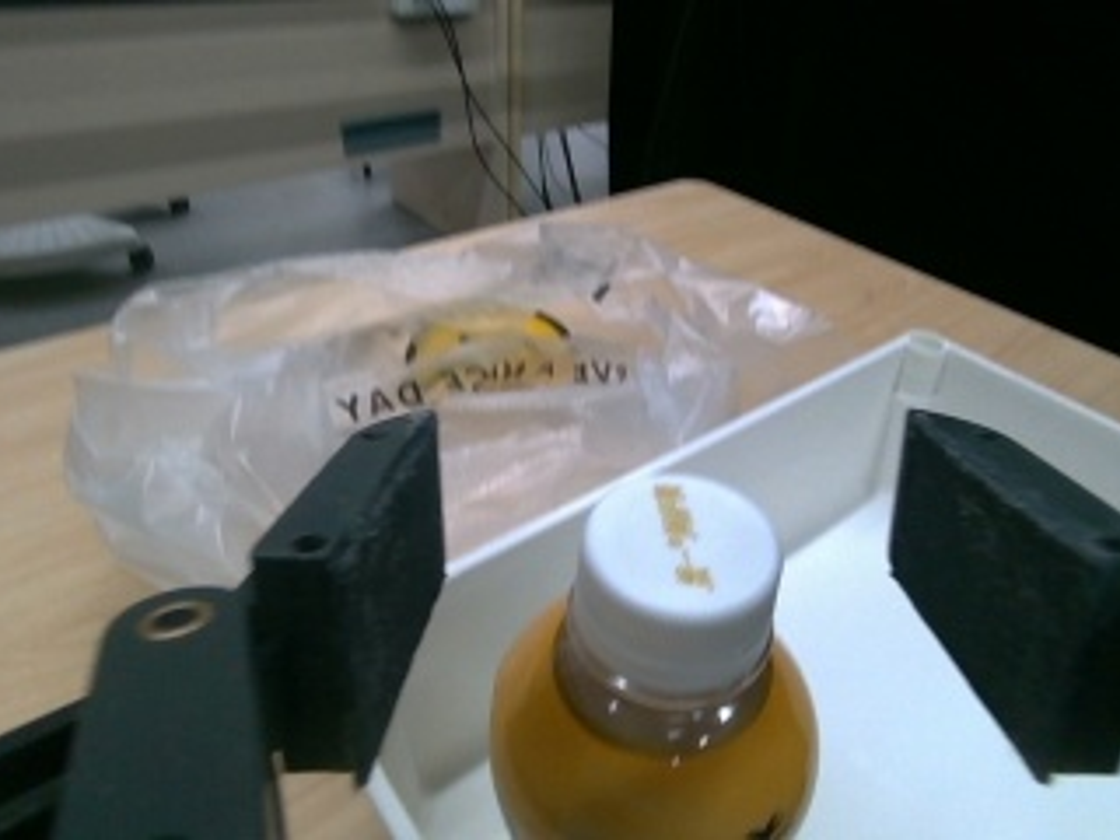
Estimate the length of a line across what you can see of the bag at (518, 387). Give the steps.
Real size ≈ 28.7 cm
Edge pixels: (69, 450), (763, 353)
Size in pixels = √((763 - 69)² + (450 - 353)²) = 701 px
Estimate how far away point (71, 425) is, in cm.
25.5
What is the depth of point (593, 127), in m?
1.961
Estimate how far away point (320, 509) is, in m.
0.077
